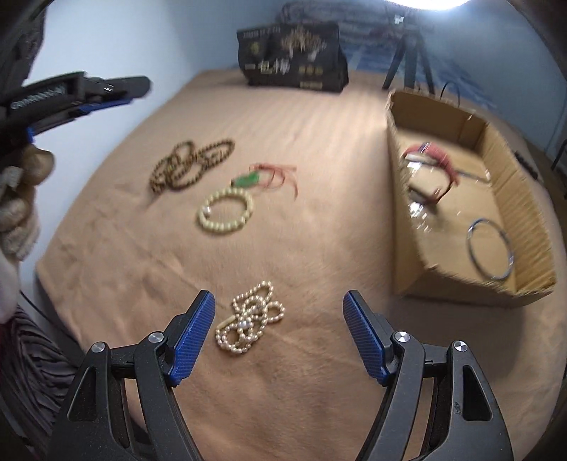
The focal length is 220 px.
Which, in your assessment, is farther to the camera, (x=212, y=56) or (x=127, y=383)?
(x=212, y=56)

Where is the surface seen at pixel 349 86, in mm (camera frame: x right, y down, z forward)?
(145, -307, 356)

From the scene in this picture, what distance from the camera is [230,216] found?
0.22 metres

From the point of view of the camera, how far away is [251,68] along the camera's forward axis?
0.38m

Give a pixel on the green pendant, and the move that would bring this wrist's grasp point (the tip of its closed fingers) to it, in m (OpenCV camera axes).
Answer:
(248, 180), offset (-0.036, -0.099, 0.109)

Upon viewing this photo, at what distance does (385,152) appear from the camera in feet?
0.77

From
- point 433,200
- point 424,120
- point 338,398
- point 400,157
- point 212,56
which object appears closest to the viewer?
point 338,398

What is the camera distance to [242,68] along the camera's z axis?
0.39m

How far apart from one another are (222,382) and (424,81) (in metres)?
0.78

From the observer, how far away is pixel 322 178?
0.23 metres

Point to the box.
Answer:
(524,198)

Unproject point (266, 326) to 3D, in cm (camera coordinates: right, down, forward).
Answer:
(-1.0, 7.0, 15.9)

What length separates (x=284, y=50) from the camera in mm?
317

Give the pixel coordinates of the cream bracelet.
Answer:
(226,210)

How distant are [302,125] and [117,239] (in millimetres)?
307

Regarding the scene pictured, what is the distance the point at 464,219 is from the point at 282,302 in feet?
0.67

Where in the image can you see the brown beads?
(190, 164)

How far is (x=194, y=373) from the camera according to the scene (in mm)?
144

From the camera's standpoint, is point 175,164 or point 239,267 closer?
point 239,267

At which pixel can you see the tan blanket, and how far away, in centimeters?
[318,220], 19.9 centimeters

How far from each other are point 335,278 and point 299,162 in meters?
0.14

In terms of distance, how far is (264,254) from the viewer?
7.50 inches

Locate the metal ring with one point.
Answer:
(491, 250)
